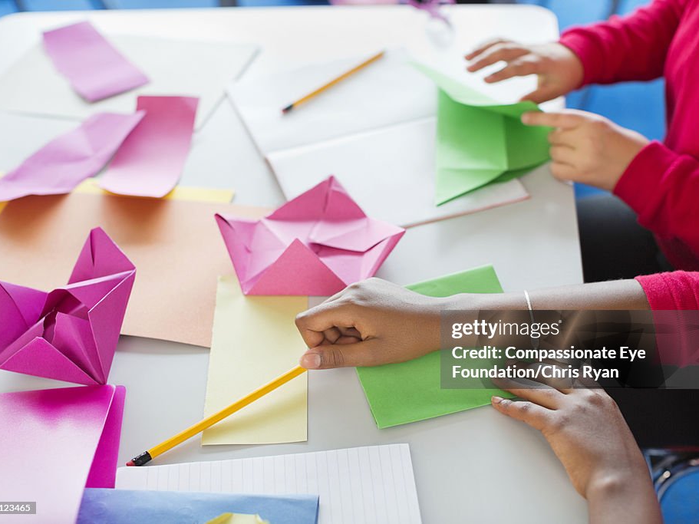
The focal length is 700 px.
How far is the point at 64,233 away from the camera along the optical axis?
79 centimetres

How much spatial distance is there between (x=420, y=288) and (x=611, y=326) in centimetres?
21

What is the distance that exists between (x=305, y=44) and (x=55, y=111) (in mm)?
364

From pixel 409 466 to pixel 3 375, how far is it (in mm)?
387

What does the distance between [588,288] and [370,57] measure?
47cm

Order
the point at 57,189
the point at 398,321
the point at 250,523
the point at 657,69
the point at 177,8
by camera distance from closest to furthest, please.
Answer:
the point at 250,523 → the point at 398,321 → the point at 57,189 → the point at 657,69 → the point at 177,8

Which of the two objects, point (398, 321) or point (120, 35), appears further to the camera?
point (120, 35)

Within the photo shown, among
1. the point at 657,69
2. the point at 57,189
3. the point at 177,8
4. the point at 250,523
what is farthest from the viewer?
the point at 177,8

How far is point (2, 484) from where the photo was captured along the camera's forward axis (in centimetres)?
56

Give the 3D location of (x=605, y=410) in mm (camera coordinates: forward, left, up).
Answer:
(641, -235, -137)

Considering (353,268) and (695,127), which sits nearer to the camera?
(353,268)

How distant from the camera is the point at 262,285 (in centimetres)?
72

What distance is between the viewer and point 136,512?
1.84 feet

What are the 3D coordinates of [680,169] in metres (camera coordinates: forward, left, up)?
(0.83, -0.40, 0.11)

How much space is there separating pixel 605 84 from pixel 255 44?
52 cm

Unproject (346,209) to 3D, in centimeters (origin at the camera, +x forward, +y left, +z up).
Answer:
(77, 0, 6)

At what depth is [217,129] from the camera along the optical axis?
36.4 inches

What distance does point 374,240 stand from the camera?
744mm

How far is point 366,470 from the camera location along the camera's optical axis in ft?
1.94

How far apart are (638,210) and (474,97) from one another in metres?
0.25

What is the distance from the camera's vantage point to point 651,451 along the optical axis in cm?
74

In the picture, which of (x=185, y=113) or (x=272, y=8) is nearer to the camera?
(x=185, y=113)

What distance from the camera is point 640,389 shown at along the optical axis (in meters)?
0.81
